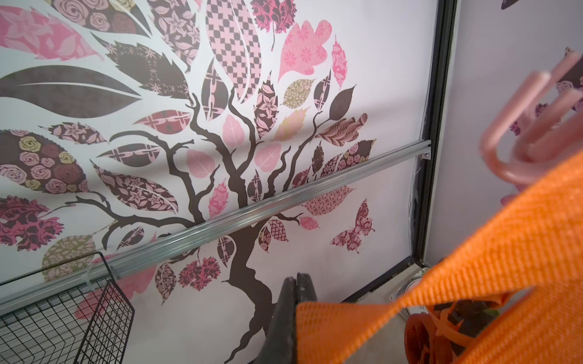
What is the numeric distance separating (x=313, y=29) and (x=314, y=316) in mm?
454

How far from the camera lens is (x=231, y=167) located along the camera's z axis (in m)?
0.41

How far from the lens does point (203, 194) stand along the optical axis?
1.325ft

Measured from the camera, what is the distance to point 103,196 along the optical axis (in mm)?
330

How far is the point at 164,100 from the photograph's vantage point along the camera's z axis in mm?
323

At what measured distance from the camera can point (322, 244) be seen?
61.5 centimetres

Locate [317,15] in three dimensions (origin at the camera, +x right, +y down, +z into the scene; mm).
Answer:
(46, -287, 393)

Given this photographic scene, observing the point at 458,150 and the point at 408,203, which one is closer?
the point at 458,150

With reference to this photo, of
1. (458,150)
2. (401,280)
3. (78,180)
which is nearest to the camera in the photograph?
(78,180)

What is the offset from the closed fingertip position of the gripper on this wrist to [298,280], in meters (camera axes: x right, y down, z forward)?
(0.002, -0.007, -0.007)

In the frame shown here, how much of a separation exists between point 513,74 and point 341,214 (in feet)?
1.68

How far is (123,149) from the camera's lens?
0.32 meters

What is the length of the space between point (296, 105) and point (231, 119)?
0.14m

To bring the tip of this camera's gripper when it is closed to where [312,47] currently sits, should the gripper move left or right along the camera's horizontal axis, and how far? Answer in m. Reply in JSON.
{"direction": "right", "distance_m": 0.039}

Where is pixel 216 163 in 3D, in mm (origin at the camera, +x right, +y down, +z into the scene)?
(-149, -21, 395)

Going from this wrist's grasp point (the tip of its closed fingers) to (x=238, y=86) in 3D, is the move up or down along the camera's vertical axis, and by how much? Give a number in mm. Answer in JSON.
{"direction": "up", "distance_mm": 199}

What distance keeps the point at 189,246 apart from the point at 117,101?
0.842 feet

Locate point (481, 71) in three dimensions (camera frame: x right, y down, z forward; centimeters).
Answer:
(47.7, -24.7, 51.7)

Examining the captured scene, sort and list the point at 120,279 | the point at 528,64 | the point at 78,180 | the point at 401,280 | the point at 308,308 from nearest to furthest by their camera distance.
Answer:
the point at 308,308 → the point at 78,180 → the point at 120,279 → the point at 528,64 → the point at 401,280

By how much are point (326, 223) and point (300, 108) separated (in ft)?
1.05

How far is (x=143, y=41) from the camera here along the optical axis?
291 millimetres

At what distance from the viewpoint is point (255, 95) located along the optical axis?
1.261ft

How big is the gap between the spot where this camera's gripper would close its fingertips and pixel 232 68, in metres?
0.35

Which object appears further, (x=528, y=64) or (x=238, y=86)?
(x=528, y=64)

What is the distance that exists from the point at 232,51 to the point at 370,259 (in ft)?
2.40

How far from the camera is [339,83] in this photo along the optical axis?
1.519ft
